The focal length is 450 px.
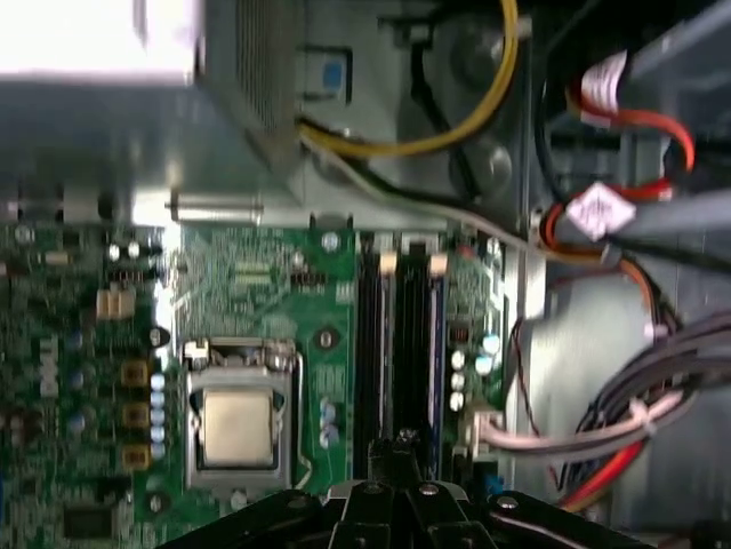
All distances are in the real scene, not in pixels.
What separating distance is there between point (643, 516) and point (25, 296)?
31.8 cm

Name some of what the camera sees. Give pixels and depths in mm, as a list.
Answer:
- silver processor (238, 427): 197 mm

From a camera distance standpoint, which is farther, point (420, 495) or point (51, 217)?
point (51, 217)

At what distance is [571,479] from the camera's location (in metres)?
0.16

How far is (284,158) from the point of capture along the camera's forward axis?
14.6 centimetres

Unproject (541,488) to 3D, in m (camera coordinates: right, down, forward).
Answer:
(0.089, 0.104, 0.224)

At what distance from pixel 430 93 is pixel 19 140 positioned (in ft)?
0.55

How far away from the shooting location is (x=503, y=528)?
0.09 m

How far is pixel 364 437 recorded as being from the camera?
0.20 m

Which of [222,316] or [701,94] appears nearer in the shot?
[701,94]

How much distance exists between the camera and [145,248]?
0.650 feet

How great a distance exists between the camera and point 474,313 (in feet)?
0.67

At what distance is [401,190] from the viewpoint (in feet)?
0.65

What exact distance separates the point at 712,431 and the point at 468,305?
152 mm

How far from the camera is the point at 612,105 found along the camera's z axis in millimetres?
146

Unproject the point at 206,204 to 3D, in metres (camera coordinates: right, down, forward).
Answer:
(-0.071, -0.035, 0.204)

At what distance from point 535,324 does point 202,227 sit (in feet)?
0.54
